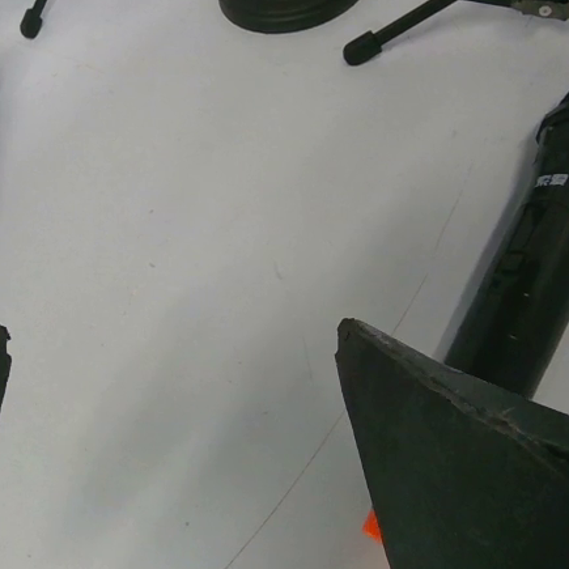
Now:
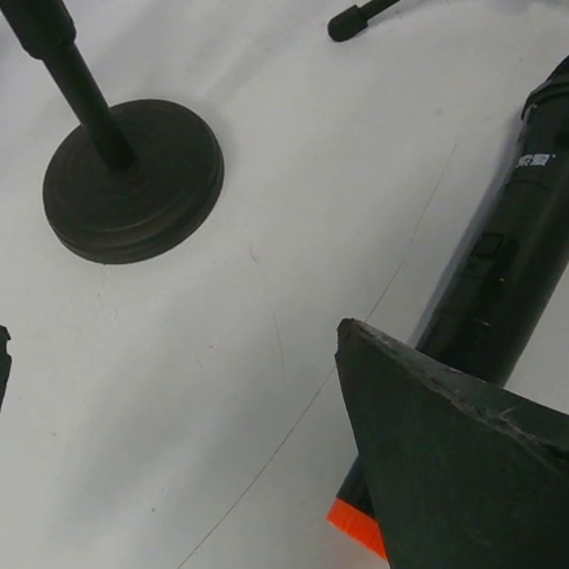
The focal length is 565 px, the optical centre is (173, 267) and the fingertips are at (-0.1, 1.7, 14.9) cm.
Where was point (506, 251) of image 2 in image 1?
[529, 268]
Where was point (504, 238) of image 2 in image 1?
[527, 256]
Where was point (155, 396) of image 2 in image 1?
[184, 412]
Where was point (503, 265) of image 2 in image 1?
[526, 281]
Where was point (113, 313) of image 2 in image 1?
[139, 330]
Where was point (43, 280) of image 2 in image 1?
[69, 297]
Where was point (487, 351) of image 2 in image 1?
[514, 363]
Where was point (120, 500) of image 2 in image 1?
[151, 513]
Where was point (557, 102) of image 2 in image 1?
out of view
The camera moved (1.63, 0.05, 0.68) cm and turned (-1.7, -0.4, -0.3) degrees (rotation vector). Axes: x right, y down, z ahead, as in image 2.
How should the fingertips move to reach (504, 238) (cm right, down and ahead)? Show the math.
In image 1: (527, 256)
Lens distortion: small
Without the rotation = (527, 256) rotated by (1.7, 0.4, 0.3) degrees = (533, 241)
Parallax in x = 533 − 504 = 29 px
Pixels from centre = 533 − 173 = 360 px
Depth = (focal length × move right − pixels from centre × move ahead) ÷ parallax = (565 × 1.63 − 360 × 0.68) ÷ 29 = (920.95 − 244.8) ÷ 29 = 676.15 ÷ 29 = 23.3 cm
Right of the camera = (x − centre x) × depth ÷ focal length = (504 − 173) × 23.3 ÷ 565 = 13.7 cm
Down from the camera = (y − centre y) × depth ÷ focal length = (238 − 267) × 23.3 ÷ 565 = -1.2 cm
From the fingertips = (right, down, depth) − fingertips = (13.7, -1.2, 23.3) − (-0.1, 1.7, 14.9) = (13.8, -2.9, 8.4) cm
Between the fingers? no
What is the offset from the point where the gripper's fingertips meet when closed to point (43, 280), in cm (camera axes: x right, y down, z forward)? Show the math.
In image 1: (69, 297)
Lens distortion: small
Without the rotation = (69, 297) rotated by (1.7, 0.4, 0.3) degrees = (73, 280)
Parallax in x = 73 − 43 = 30 px
Pixels from centre = 73 − 173 = -100 px
Depth = (focal length × move right − pixels from centre × move ahead) ÷ parallax = (565 × 1.63 − (-100) × 0.68) ÷ 30 = (920.95 − (-68)) ÷ 30 = 988.95 ÷ 30 = 33.0 cm
Right of the camera = (x − centre x) × depth ÷ focal length = (43 − 173) × 33.0 ÷ 565 = -7.6 cm
Down from the camera = (y − centre y) × depth ÷ focal length = (280 − 267) × 33.0 ÷ 565 = 0.8 cm
From the fingertips = (right, down, depth) − fingertips = (-7.6, 0.8, 33.0) − (-0.1, 1.7, 14.9) = (-7.5, -0.9, 18.1) cm
Between the fingers? no
